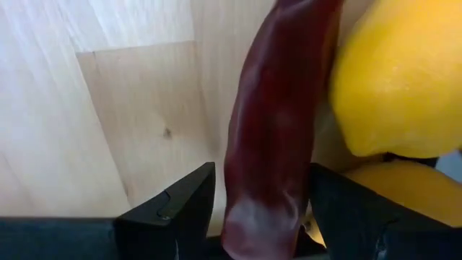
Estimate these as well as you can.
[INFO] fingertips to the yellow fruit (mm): 67
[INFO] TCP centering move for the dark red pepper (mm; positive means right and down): (+3, -26)
